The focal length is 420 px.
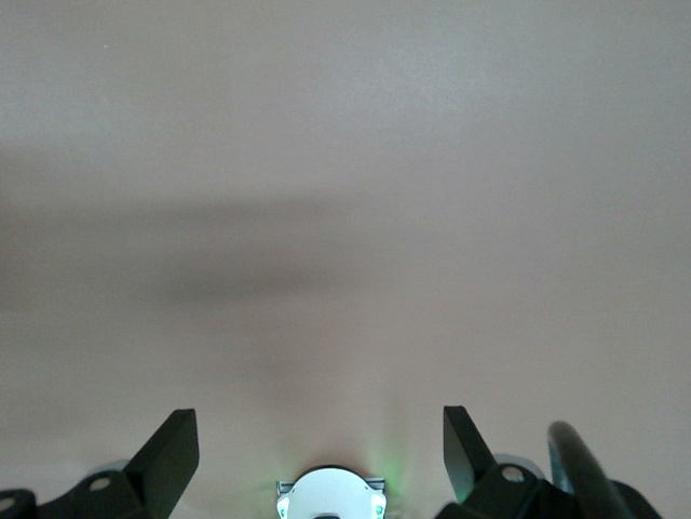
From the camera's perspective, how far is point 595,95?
1.741ft

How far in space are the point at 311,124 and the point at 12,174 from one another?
0.414 meters

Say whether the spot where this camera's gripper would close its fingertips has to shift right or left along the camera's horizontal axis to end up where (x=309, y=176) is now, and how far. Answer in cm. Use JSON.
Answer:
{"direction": "left", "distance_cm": 4.2}

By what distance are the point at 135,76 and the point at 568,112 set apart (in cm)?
55.8

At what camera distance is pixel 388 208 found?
57.5cm

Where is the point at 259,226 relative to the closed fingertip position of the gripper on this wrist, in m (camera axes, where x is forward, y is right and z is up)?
(0.420, -0.113, 0.108)

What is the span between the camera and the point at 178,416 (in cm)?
14.9

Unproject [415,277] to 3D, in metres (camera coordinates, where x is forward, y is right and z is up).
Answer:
(0.606, 0.097, -0.023)

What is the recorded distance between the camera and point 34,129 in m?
0.546

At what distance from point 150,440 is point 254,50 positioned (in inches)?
19.92

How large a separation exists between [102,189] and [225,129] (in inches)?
7.61

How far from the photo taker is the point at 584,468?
0.352 feet

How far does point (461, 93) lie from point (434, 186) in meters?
0.121

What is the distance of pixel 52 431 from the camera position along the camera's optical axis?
690 mm

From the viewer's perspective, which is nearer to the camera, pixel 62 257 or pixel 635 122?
pixel 635 122

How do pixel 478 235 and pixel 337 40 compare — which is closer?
pixel 337 40

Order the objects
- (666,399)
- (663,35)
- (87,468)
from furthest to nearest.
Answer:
(87,468) > (666,399) > (663,35)

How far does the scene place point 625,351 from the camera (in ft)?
2.106

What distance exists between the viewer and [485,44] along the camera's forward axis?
1.687ft

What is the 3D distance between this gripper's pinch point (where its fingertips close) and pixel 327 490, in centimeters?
60.1

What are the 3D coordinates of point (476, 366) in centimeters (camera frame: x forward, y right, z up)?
(65.0, 20.0, -16.3)

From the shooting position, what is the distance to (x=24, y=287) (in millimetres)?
612

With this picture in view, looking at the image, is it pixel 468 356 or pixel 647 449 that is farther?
pixel 647 449

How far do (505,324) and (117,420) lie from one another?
0.642 meters

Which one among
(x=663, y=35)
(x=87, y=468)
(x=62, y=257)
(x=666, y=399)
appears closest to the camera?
(x=663, y=35)

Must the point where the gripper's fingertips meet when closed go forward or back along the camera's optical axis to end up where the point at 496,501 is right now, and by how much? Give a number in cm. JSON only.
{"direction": "back", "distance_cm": 6.7}

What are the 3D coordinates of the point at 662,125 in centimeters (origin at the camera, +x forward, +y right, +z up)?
(54.1, 41.1, 17.7)
